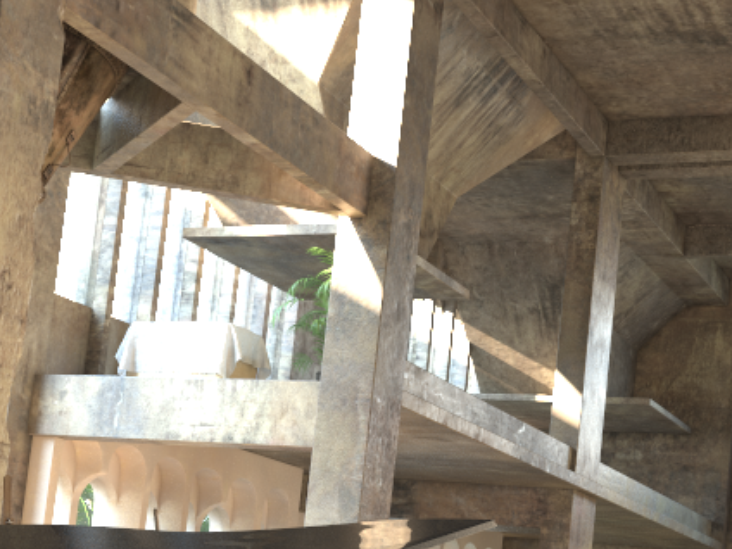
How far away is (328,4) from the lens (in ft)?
58.9

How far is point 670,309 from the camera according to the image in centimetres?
3089

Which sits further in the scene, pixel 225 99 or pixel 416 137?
pixel 416 137

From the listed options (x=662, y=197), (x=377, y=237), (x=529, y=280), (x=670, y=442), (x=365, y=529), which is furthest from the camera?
(x=670, y=442)

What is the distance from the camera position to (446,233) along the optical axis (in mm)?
27875

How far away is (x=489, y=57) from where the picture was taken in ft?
66.9

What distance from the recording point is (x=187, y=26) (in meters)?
12.8

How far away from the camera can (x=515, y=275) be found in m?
28.3

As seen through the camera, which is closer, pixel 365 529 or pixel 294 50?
pixel 365 529

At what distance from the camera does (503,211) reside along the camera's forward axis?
26.1m

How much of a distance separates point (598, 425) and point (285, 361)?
4.81m

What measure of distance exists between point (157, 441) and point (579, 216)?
28.1 feet

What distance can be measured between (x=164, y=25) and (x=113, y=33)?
741 millimetres

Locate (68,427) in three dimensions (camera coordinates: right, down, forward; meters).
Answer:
(-3.42, 1.75, 17.28)

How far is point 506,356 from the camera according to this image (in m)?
29.5

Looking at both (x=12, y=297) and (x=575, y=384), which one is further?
(x=575, y=384)

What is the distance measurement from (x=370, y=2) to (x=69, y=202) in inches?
883

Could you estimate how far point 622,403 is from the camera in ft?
91.3

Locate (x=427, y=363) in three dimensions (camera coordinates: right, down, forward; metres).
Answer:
(1.12, 1.63, 27.74)

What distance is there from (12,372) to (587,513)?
14.4m

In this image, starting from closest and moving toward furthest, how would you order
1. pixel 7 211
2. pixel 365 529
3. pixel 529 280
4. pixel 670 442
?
pixel 365 529 → pixel 7 211 → pixel 529 280 → pixel 670 442

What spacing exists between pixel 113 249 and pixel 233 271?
2.95m

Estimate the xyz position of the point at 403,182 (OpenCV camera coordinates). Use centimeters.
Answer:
(38, -94, 1598)
